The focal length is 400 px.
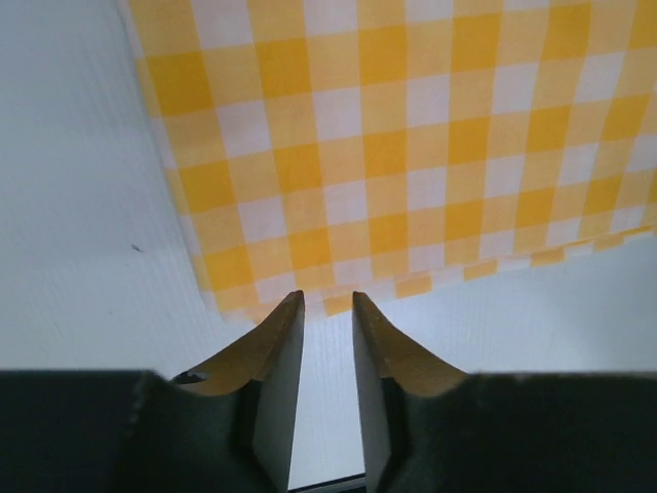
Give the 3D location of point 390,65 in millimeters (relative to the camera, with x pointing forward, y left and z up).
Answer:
(199, -33, 98)

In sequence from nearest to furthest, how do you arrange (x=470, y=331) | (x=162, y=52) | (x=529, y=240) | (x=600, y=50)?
(x=162, y=52) → (x=600, y=50) → (x=529, y=240) → (x=470, y=331)

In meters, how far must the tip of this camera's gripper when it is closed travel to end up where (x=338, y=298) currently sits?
0.118

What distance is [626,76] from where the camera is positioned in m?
0.221

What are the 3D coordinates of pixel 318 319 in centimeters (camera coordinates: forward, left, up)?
(27.3, 0.5, -4.1)

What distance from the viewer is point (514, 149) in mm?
233

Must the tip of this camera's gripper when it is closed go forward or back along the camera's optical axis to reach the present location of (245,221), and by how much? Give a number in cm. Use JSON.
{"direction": "forward", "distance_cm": 7.9}

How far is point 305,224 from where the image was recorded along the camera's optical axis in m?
0.236

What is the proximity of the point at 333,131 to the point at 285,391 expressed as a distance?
15.1 cm

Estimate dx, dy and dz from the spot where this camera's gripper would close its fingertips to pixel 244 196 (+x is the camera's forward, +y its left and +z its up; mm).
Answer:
(72, 43, 52)

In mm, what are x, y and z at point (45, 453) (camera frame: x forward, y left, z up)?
(28, 20, -14)

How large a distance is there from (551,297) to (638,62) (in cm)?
16.4

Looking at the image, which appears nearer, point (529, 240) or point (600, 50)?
point (600, 50)

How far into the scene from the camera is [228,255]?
237 mm

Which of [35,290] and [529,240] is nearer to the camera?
[35,290]

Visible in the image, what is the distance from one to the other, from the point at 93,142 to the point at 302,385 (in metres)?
0.211

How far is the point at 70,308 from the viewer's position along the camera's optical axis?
238mm

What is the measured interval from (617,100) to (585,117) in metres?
0.020

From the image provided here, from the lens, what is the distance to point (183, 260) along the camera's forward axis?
9.31 inches

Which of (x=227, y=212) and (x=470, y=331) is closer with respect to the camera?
(x=227, y=212)

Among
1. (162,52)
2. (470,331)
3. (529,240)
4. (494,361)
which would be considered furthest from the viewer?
(494,361)

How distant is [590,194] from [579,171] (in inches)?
0.87

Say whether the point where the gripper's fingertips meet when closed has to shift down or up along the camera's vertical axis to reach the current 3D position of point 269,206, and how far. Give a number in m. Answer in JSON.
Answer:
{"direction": "up", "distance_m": 0.047}

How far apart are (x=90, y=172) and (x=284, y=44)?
118 mm

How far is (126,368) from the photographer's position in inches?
10.48

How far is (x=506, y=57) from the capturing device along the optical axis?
20.6 centimetres

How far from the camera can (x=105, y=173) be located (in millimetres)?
205
